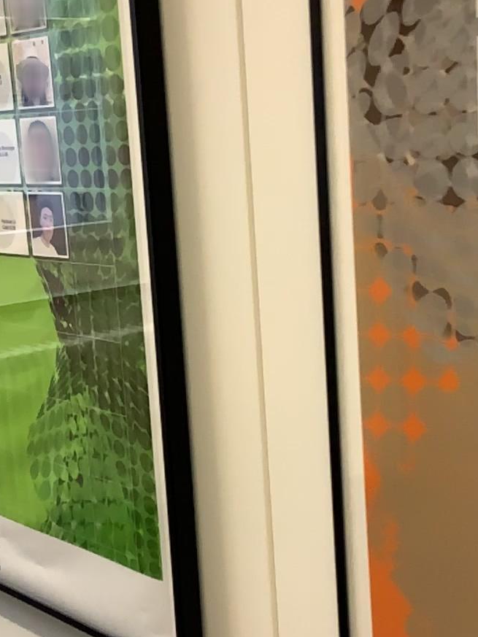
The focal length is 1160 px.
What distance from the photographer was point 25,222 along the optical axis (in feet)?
4.50

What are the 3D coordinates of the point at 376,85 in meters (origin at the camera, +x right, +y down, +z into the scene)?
(0.11, -0.19, 0.95)

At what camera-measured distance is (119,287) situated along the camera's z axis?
1267mm

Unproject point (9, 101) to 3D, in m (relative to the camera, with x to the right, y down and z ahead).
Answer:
(-0.27, -0.25, 1.36)

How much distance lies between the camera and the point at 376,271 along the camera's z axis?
99 centimetres

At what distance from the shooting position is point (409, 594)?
1013 mm

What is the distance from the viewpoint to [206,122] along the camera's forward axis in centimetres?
114

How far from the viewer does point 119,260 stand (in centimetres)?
126

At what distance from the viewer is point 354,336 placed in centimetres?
102

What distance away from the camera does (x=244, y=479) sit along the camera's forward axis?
1189 millimetres

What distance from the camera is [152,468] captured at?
4.07 ft
